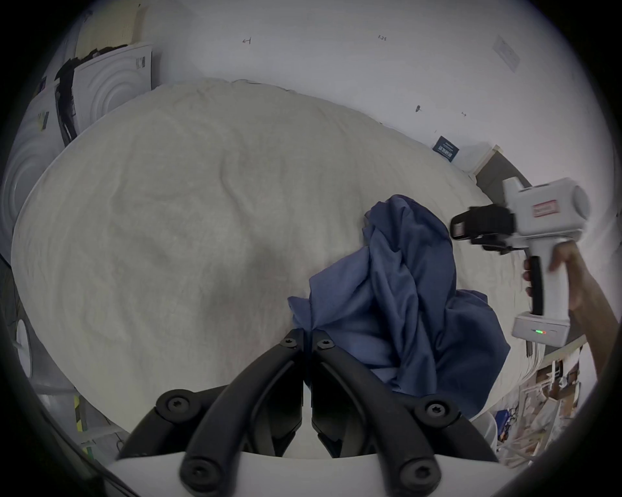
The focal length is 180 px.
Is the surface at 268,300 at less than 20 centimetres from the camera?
Yes.
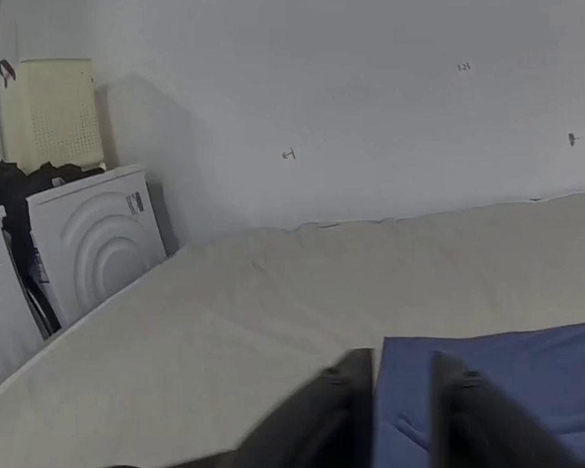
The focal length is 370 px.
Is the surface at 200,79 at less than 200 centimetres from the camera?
Yes.
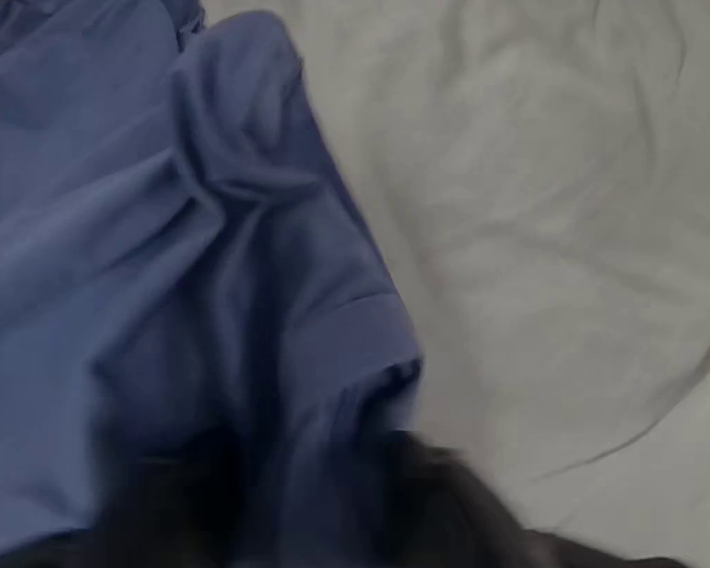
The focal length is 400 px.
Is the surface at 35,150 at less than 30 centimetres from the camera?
Yes.
